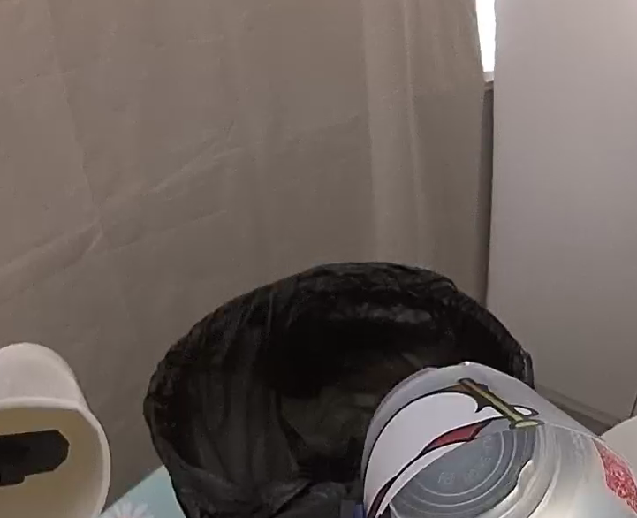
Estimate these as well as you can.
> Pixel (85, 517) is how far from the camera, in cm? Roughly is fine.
17 cm
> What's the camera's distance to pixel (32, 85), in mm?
529 mm
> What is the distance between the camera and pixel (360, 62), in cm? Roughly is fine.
90 cm
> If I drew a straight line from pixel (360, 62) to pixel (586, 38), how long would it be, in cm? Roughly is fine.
53 cm
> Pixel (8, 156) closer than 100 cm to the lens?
yes
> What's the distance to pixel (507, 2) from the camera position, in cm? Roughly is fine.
111 cm
